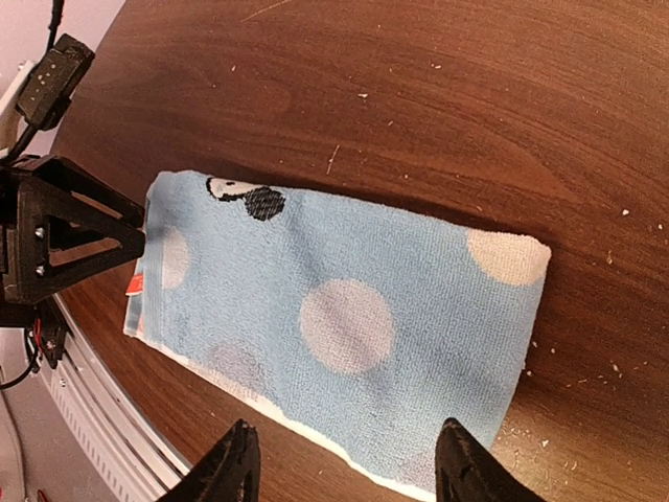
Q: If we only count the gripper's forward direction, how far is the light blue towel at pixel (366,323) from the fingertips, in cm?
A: 7.2 cm
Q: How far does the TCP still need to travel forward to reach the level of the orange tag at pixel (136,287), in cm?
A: 13.4 cm
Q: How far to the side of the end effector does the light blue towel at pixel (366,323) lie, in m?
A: right: 0.010 m
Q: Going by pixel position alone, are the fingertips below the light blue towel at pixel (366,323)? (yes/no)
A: yes
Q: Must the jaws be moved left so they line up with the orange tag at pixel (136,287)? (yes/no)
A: yes
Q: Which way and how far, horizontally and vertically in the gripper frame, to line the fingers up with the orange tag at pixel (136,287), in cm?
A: left: 14.9 cm, then down: 2.9 cm
